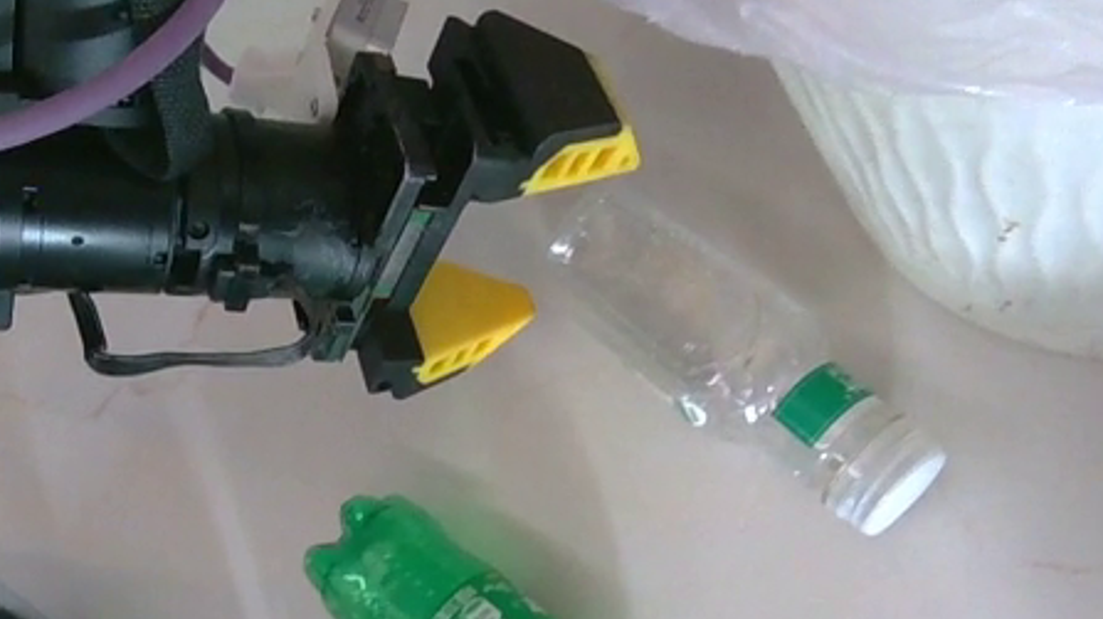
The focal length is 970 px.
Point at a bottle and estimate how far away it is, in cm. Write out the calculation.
Position in the image: (741, 358)
Edges: (561, 231), (922, 494)
Apparent size = sqrt((922 - 561)^2 + (494 - 231)^2) = 447 px
True size: about 17.2 cm
Distance from the camera = focal length * true size / apparent size = 970 * 17.2 / 447 = 37.3 cm
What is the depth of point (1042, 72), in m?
0.152
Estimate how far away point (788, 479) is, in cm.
37.3
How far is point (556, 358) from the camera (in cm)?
43.5
